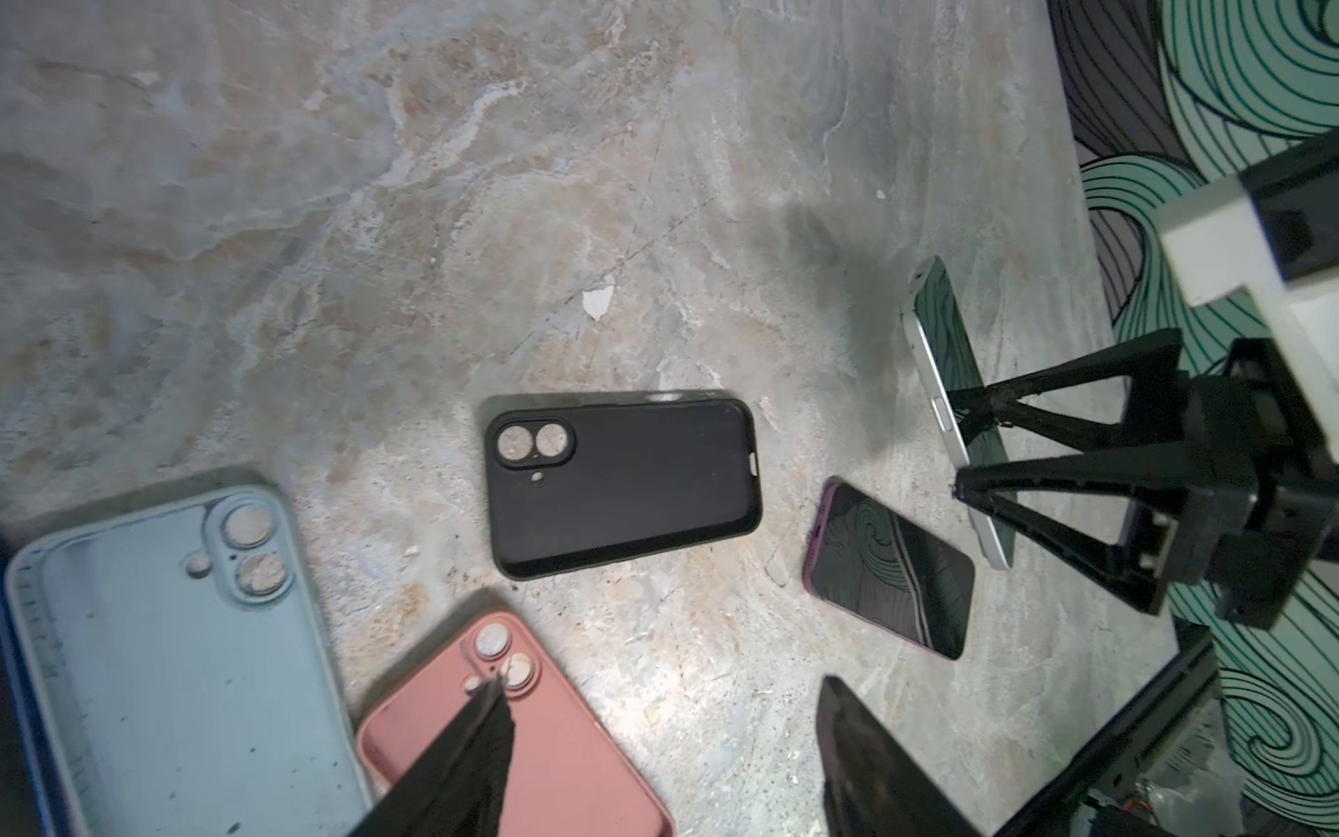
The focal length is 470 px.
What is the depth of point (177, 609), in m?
0.17
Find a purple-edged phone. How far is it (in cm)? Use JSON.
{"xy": [890, 573], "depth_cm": 31.4}
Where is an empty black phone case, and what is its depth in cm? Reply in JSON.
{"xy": [622, 486], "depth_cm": 24.7}
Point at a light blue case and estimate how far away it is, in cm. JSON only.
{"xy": [183, 667], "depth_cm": 16.9}
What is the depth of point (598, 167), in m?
0.26
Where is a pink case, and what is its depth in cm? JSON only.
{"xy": [566, 755], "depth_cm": 22.4}
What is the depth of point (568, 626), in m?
0.23
